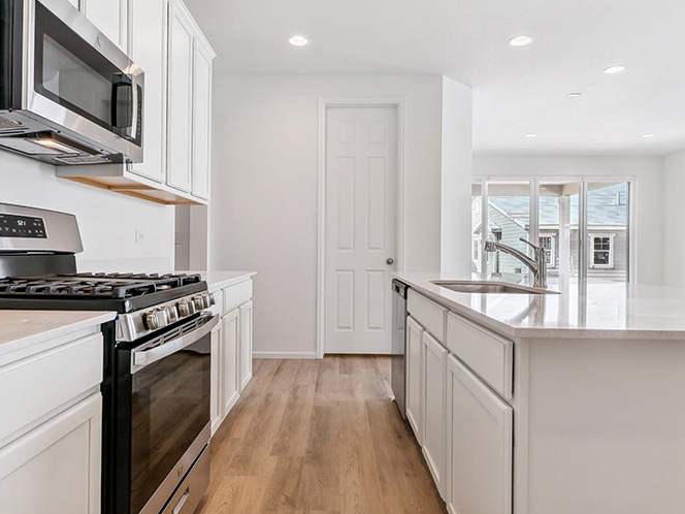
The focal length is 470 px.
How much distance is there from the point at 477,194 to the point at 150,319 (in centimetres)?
730

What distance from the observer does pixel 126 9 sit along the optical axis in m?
1.92

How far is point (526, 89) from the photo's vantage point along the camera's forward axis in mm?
4656

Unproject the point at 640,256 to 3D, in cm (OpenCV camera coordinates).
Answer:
(478, -1, 779)

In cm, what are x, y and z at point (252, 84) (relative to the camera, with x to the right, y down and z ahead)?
(-83, -158, 428)

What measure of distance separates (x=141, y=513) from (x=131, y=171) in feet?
4.30

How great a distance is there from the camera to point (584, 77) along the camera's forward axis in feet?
14.2

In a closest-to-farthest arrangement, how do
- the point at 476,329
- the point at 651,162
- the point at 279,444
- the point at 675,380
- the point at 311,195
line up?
the point at 675,380 → the point at 476,329 → the point at 279,444 → the point at 311,195 → the point at 651,162

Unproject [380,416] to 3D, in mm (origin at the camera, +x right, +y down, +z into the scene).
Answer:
(221, 949, 2824)

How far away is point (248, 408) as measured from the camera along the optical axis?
292 centimetres

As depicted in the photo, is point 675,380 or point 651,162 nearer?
point 675,380

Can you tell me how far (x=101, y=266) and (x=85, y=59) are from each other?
99 centimetres

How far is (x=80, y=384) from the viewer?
990mm

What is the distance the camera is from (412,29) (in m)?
3.43

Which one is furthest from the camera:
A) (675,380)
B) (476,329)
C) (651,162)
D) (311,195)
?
(651,162)

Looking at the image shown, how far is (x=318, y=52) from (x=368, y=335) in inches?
98.7

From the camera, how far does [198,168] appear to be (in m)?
2.84

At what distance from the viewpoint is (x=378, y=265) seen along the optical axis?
443cm

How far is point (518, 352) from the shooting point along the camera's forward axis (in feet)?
3.58

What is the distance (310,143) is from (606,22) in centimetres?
239

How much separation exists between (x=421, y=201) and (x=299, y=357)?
1797 mm

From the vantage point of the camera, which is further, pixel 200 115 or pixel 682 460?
pixel 200 115

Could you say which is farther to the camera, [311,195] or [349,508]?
[311,195]
